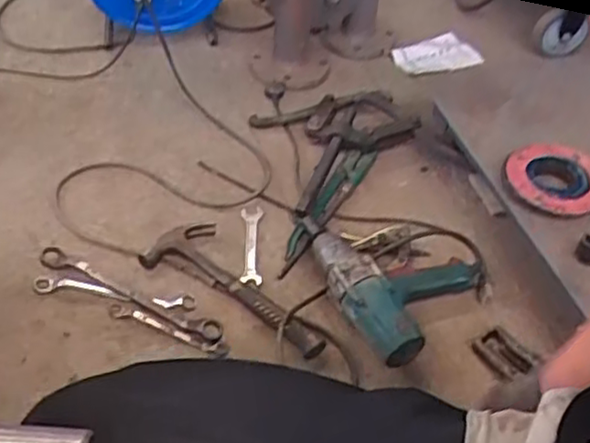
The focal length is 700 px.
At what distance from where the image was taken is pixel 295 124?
4.660ft

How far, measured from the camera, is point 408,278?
1.063 metres

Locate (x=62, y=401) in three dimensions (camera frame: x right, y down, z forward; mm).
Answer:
(-172, 133, 507)

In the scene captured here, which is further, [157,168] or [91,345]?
[157,168]

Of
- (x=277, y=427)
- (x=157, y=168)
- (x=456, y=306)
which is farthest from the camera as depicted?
(x=157, y=168)

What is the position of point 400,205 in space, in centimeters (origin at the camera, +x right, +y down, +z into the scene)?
(18.9, -2.9, 126.8)

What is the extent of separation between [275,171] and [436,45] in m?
0.640

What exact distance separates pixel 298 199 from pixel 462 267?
30.4 cm

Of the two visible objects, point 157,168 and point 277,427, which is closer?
point 277,427

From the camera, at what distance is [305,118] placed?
1.408 m

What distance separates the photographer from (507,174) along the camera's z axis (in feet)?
3.743

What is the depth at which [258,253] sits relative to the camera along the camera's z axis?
3.761 ft

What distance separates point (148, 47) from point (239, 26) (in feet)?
0.813

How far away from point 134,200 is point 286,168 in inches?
11.54

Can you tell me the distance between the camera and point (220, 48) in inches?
60.40

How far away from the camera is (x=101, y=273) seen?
1.070 metres

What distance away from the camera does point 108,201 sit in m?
1.201

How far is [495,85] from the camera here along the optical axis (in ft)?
4.627

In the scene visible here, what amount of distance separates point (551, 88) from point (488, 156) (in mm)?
294

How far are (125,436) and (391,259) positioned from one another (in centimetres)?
71.1

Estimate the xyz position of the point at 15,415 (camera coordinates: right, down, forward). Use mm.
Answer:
(-379, 263, 926)

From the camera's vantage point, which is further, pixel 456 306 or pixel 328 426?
pixel 456 306

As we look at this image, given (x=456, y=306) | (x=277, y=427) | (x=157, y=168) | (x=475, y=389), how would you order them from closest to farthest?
(x=277, y=427) < (x=475, y=389) < (x=456, y=306) < (x=157, y=168)
